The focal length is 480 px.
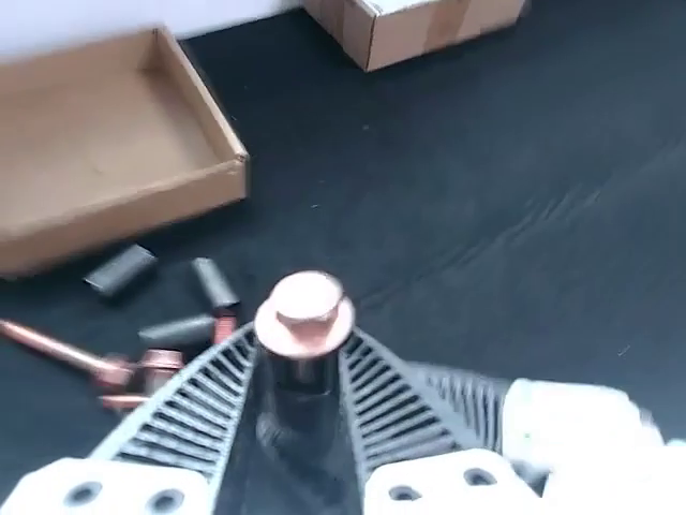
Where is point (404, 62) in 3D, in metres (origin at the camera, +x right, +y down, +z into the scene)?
(0.057, -0.183, 0.465)

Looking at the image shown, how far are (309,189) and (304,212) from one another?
0.02m

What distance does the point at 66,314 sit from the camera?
0.29m

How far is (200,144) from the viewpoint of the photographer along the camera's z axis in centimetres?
37.7

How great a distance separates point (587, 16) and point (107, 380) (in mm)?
581

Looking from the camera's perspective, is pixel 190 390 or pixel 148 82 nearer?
pixel 190 390

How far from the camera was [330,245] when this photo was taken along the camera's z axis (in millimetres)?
334

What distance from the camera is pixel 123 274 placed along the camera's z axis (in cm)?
29.8

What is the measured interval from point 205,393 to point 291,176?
0.28 metres

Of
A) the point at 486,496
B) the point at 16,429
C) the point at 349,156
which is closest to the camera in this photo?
the point at 486,496

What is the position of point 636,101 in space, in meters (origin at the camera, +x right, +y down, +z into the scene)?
(0.267, -0.140, 0.444)

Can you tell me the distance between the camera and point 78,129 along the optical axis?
1.253 feet

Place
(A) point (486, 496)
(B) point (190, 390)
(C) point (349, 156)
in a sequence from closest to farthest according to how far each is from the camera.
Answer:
(A) point (486, 496), (B) point (190, 390), (C) point (349, 156)

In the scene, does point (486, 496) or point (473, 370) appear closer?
point (486, 496)

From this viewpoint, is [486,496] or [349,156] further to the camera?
[349,156]

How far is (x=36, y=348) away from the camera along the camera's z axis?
10.78 inches

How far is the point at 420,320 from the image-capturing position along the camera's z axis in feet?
1.00

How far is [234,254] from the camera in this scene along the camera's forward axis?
12.81 inches

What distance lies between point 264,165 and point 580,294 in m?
0.24

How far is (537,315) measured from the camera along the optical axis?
30.8cm

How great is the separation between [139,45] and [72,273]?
0.680ft

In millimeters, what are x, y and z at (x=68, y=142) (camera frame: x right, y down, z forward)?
(-213, -86, 374)

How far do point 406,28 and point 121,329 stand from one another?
339mm
